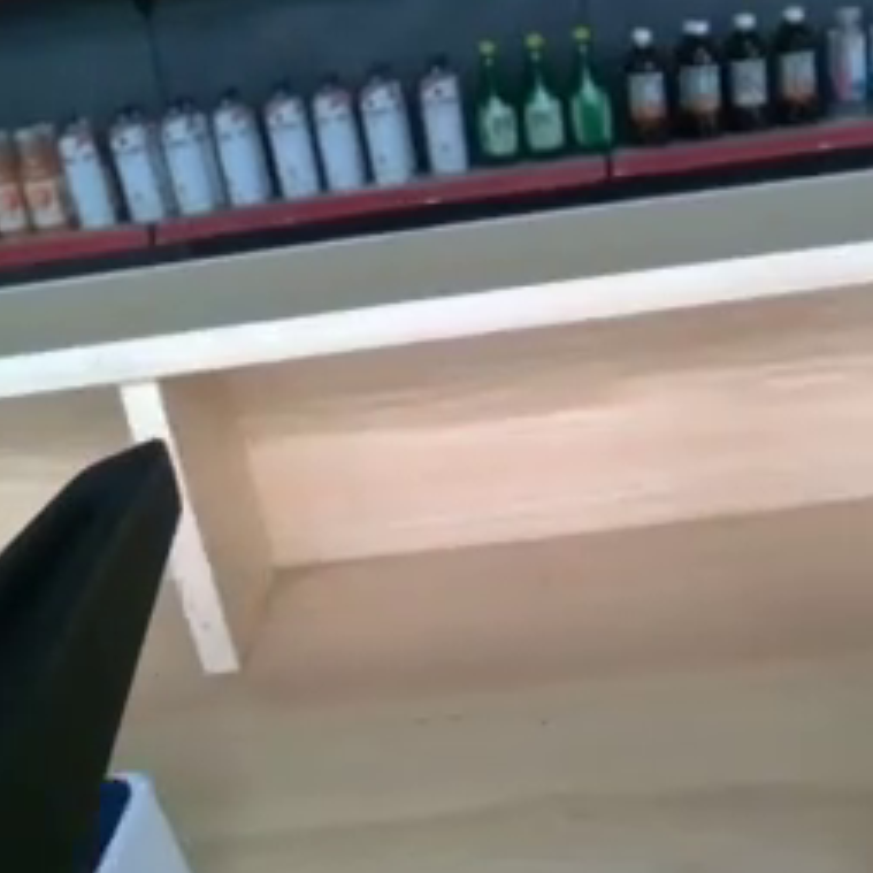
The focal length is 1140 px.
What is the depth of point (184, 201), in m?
1.916
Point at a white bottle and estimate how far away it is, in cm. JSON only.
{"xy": [329, 101], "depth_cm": 187.5}
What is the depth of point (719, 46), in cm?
178.8
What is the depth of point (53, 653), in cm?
9.2
